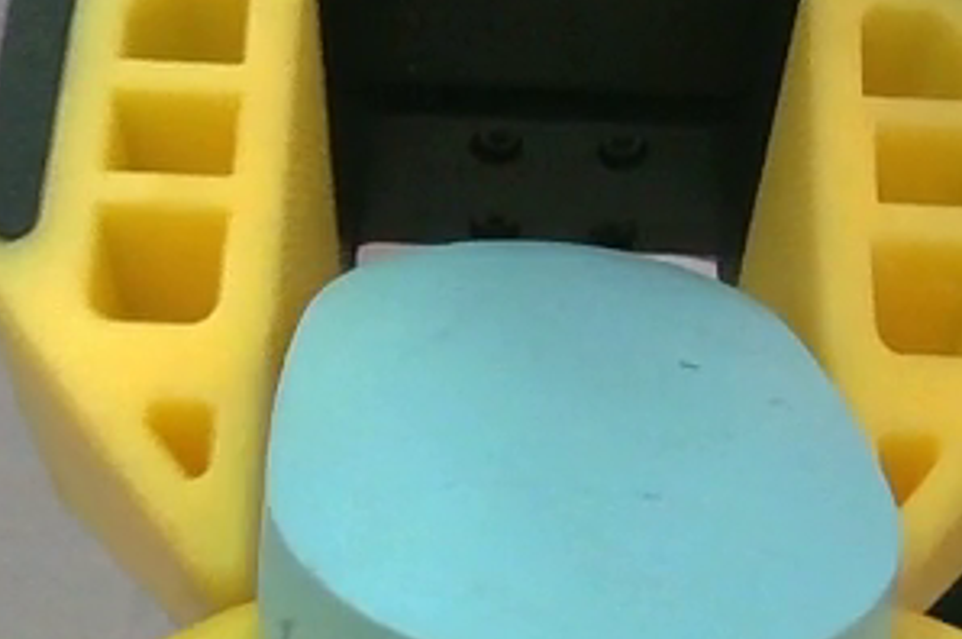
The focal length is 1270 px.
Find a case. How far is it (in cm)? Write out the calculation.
Location: (582, 563)
Edge pixels: (261, 581), (889, 626)
Span in the image = √((889 − 261)² + (626 − 581)²) = 630 px
Physical span ≈ 3.5 cm
Distance = focal length × physical span ÷ span in the image = 1270 × 3.5 ÷ 630 = 7.1 cm
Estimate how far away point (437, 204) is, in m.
0.17
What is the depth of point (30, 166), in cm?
10.3
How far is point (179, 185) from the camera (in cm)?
10.3
